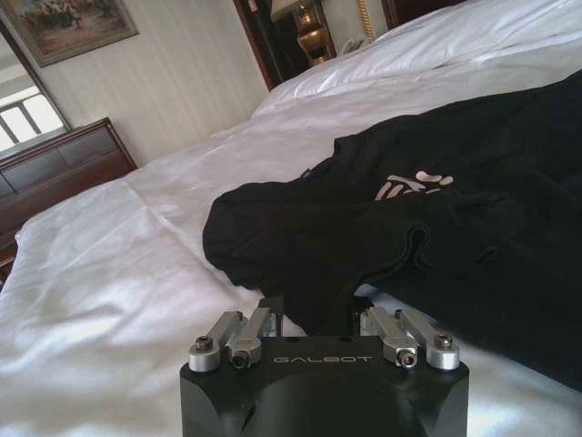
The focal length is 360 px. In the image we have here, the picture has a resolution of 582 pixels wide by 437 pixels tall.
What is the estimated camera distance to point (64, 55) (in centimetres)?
273.6

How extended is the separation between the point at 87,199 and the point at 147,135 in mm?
2295

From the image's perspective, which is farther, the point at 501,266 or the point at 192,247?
the point at 192,247

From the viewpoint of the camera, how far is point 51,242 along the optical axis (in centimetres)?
81.4

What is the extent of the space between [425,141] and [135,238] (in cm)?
43.8

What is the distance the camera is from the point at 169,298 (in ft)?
1.097

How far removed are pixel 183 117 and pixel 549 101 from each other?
331.3cm

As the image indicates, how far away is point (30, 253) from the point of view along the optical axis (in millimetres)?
804

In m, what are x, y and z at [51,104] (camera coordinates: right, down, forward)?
(-1.841, -0.913, 2.708)

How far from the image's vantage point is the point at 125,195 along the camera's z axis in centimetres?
86.1

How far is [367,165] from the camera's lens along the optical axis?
454 mm

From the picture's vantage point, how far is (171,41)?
10.229 feet

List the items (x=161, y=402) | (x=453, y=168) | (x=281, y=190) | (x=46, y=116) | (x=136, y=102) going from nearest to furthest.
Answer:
1. (x=161, y=402)
2. (x=453, y=168)
3. (x=281, y=190)
4. (x=46, y=116)
5. (x=136, y=102)

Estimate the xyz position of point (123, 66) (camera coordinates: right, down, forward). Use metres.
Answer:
(-1.413, -1.316, 2.962)

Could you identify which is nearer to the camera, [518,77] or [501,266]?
[501,266]

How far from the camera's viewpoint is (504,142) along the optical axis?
0.348 meters

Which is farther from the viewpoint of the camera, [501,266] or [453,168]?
[453,168]

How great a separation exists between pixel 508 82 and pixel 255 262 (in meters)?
0.525

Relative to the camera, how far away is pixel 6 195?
2.325 m

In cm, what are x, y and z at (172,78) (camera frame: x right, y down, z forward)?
(-107.4, -129.4, 317.7)

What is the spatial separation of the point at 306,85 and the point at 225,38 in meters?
2.421

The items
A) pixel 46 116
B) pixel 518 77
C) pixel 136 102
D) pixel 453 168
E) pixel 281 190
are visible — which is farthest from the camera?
pixel 136 102

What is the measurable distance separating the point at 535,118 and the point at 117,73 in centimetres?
331.3
